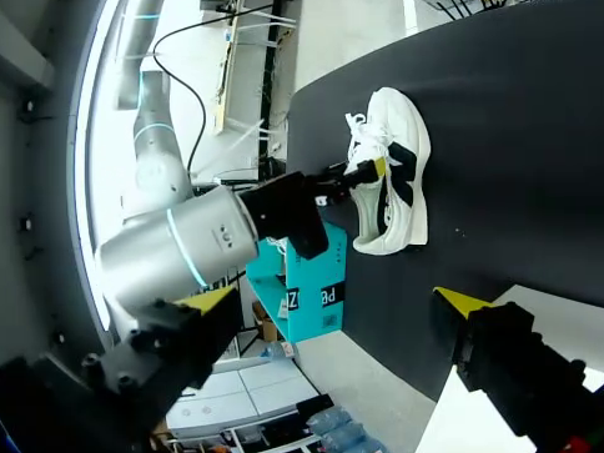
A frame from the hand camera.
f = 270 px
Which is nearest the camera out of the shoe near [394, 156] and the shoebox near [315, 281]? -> The shoe
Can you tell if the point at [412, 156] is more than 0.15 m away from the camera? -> Yes
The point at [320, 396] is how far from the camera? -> 2.555 m
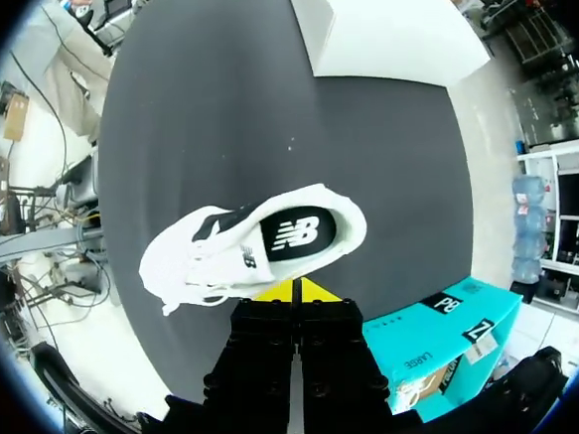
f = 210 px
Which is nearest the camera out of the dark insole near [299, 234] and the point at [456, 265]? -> The dark insole near [299, 234]
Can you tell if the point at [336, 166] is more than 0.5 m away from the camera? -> No
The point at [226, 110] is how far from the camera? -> 0.268 m
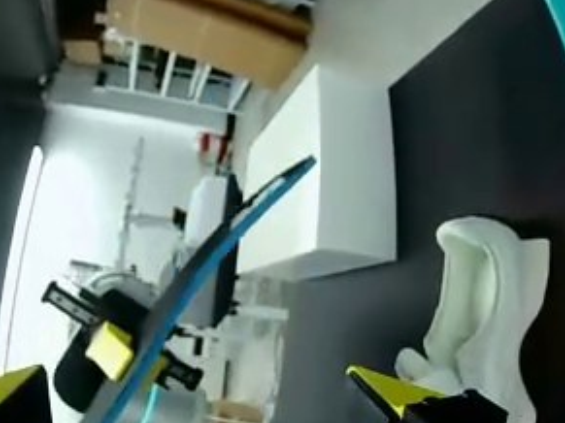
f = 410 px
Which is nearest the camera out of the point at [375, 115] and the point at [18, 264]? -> The point at [375, 115]
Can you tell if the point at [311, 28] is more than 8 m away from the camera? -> No
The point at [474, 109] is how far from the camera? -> 0.491 m
